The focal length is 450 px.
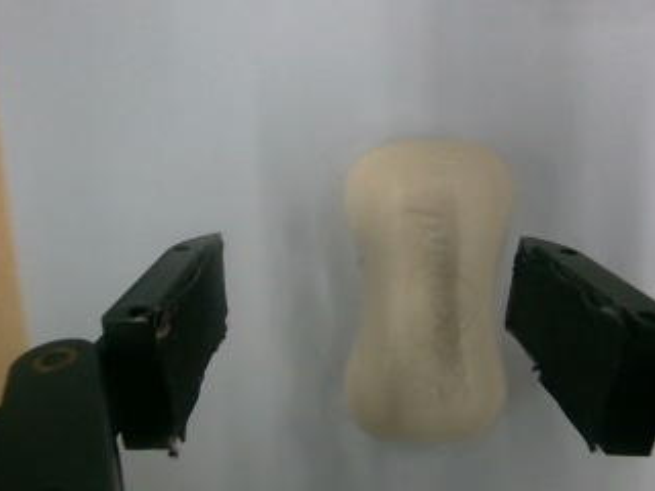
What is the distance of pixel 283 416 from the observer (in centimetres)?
16.2

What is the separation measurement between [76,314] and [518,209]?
0.159 metres

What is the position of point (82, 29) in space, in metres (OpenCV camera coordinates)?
(-0.080, -0.070, 0.143)

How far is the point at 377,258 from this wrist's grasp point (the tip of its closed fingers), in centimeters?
1.7

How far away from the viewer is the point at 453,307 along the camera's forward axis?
12.4 cm

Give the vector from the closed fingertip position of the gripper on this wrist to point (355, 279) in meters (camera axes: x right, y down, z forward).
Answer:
(0.002, 0.005, 0.044)

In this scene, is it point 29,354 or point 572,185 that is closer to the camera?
point 29,354

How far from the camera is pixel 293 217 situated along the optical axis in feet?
0.502

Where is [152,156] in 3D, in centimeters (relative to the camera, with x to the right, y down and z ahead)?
(-5.9, -3.0, 14.9)

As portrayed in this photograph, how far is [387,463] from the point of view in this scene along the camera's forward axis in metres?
0.166

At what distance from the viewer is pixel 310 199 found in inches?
6.01

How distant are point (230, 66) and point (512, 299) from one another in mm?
114

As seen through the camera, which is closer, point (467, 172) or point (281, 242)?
point (467, 172)

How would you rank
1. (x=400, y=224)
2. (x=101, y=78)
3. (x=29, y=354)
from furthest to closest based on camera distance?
(x=101, y=78) → (x=400, y=224) → (x=29, y=354)

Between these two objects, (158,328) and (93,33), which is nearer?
(158,328)

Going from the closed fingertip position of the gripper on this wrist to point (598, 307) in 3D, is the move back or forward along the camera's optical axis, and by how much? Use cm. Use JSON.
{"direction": "back", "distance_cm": 3.8}

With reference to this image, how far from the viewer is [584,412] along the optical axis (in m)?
0.076

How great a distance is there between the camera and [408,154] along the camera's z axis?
0.128 meters

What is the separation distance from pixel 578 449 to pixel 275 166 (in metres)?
0.154

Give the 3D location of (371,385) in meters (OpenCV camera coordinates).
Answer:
(0.013, 0.041, 0.131)

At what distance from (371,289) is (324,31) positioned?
8.6cm

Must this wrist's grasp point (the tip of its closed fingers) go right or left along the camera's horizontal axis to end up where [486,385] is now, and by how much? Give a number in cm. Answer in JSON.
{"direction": "right", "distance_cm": 3.9}

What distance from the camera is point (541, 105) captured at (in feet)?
0.499

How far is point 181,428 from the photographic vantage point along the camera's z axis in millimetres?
74

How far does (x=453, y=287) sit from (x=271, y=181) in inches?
2.73

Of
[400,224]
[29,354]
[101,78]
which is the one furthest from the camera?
[101,78]
